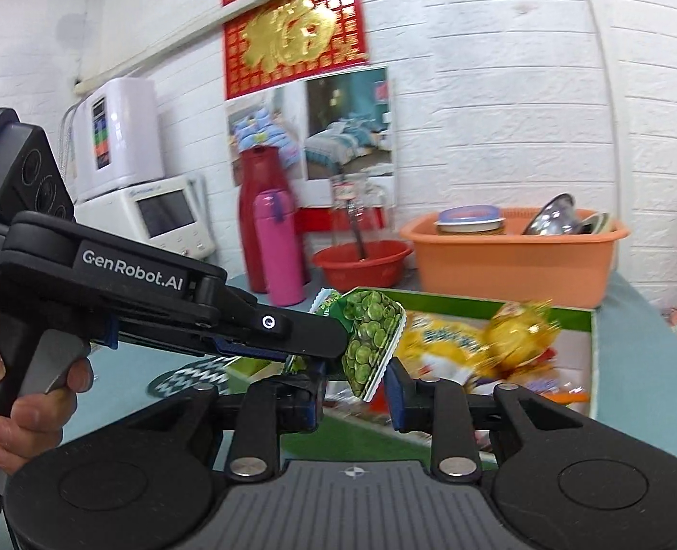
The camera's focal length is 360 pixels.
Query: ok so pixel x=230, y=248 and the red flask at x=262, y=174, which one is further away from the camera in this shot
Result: Pixel x=230, y=248
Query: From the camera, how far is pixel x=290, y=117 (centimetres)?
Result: ~70.4 centimetres
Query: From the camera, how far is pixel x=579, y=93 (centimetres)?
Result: ~48.3 centimetres
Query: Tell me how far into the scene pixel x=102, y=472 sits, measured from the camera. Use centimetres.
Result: ~4.7 centimetres
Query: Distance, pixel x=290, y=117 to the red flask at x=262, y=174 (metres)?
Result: ~0.158 metres
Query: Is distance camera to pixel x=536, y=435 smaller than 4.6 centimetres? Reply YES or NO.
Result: NO
